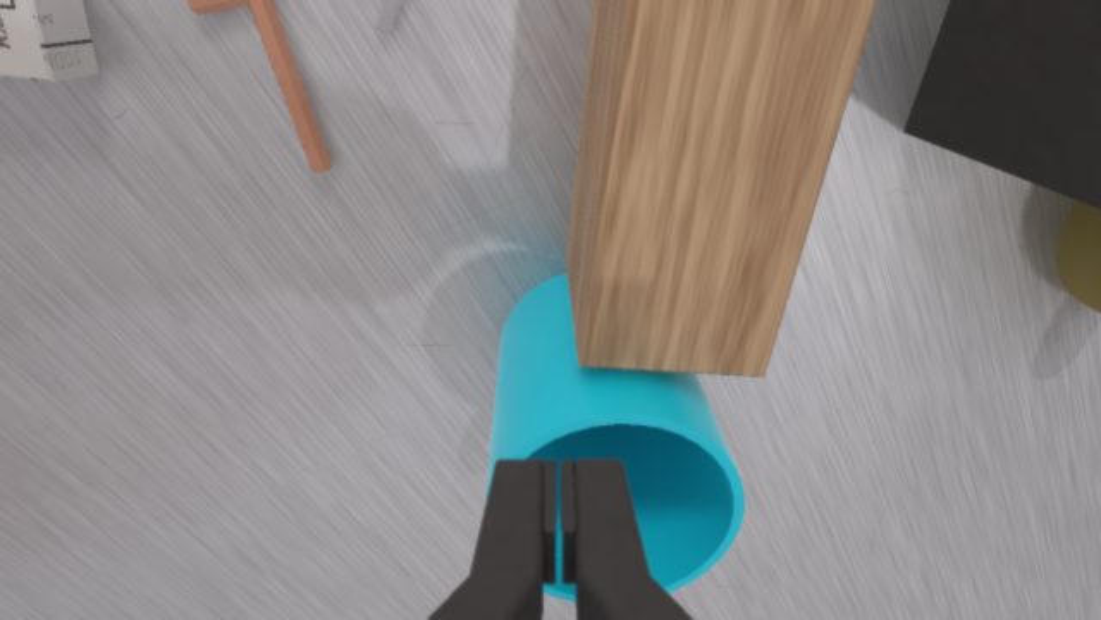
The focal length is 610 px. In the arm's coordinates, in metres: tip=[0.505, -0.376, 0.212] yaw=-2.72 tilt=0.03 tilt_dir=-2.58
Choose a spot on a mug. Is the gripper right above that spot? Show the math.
Mug: at (656, 460)
Going straight down, the gripper lands at: (546, 257)
Gap right in the picture ≈ 0.039 m
Gap up in the picture ≈ -0.066 m
Picture right, in the arm's axes = (cos(yaw), sin(yaw)) = (cos(-2.72), sin(-2.72)) = (-0.912, -0.409)
Picture up, in the arm's axes = (-sin(yaw), cos(yaw)) = (0.409, -0.912)
Move = gap right × picture right + gap up × picture up = 0.039 × (-0.912, -0.409) + (-0.066) × (0.409, -0.912) = (-0.063, 0.044) m
Target = tip + move = (0.505, -0.376) + (-0.063, 0.044) = (0.442, -0.332) m
Distance to move = √((-0.063)² + 0.044²) = 0.077 m
Lined up (within 0.02 m)? 0.077 ≥ 0.02, so no
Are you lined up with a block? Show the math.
Block: at (702, 174)
Going straight down, the gripper lands at: (546, 257)
Gap right in the picture ≈ 0.035 m
Gap up in the picture ≈ 0.050 m
Picture right, in the arm's axes = (cos(yaw), sin(yaw)) = (cos(-2.72), sin(-2.72)) = (-0.912, -0.409)
Picture up, in the arm's axes = (-sin(yaw), cos(yaw)) = (0.409, -0.912)
Move = gap right × picture right + gap up × picture up = 0.035 × (-0.912, -0.409) + 0.050 × (0.409, -0.912) = (-0.011, -0.060) m
Target = tip + move = (0.505, -0.376) + (-0.011, -0.060) = (0.494, -0.436) m
Distance to move = √((-0.011)² + (-0.060)²) = 0.061 m
Lined up (within 0.02 m)? 0.061 ≥ 0.02, so no
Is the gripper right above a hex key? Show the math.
Hex key: at (281, 71)
Going straight down, the gripper lands at: (546, 257)
Gap right in the picture ≈ -0.082 m
Gap up in the picture ≈ 0.066 m
Picture right, in the arm's axes = (cos(yaw), sin(yaw)) = (cos(-2.72), sin(-2.72)) = (-0.912, -0.409)
Picture up, in the arm's axes = (-sin(yaw), cos(yaw)) = (0.409, -0.912)
Move = gap right × picture right + gap up × picture up = -0.082 × (-0.912, -0.409) + 0.066 × (0.409, -0.912) = (0.102, -0.027) m
Target = tip + move = (0.505, -0.376) + (0.102, -0.027) = (0.607, -0.403) m
Distance to move = √(0.102² + (-0.027)²) = 0.106 m
Lined up (within 0.02 m)? 0.106 ≥ 0.02, so no
